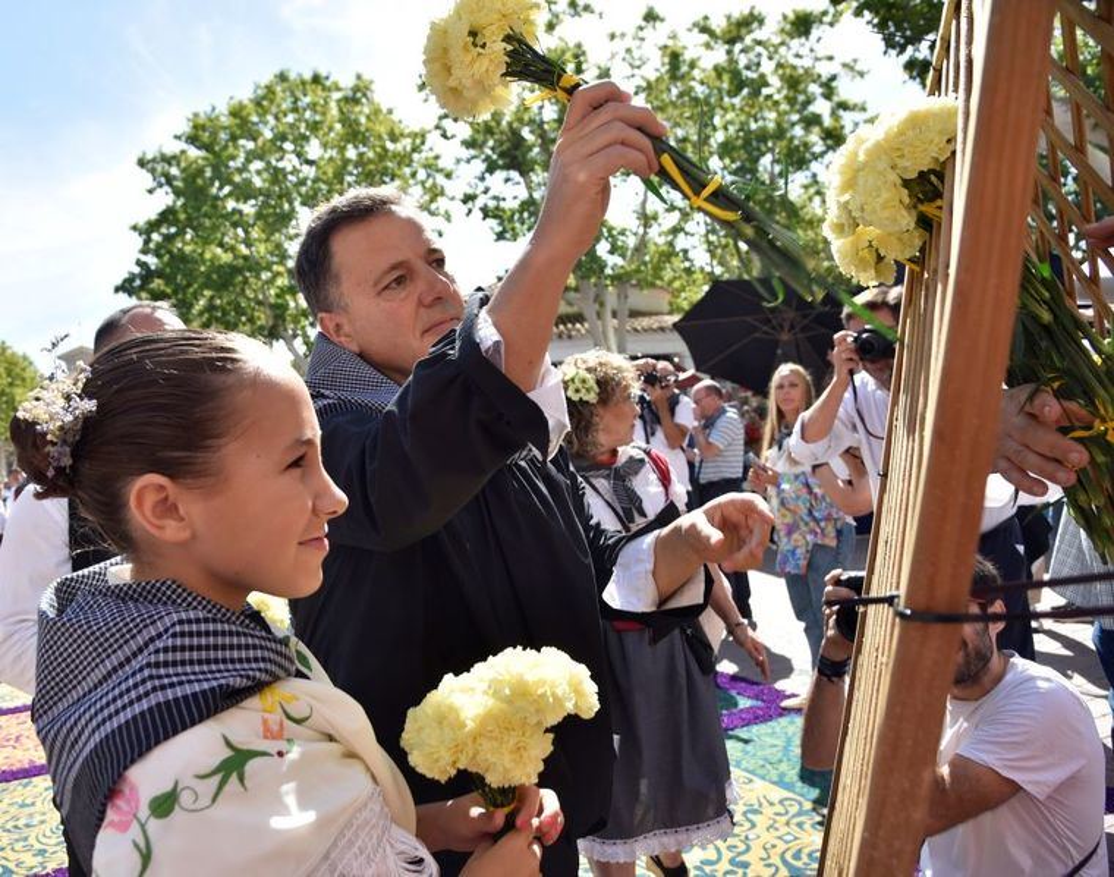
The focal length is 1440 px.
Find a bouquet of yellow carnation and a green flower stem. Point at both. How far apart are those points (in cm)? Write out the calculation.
Bouquet of yellow carnation: at (497, 720), depth ≈ 146.5 cm
Green flower stem: at (696, 181), depth ≈ 151.1 cm
Gap in the image plane ≈ 59.5 cm
Depth gap = 151.1 - 146.5 = 4.6 cm
Straight-line distance = √(gap in the image plane² + depth gap²) = √(59.5² + 4.6²) = 59.7 cm
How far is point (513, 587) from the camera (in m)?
1.76
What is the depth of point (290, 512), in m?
1.47
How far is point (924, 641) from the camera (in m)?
1.09
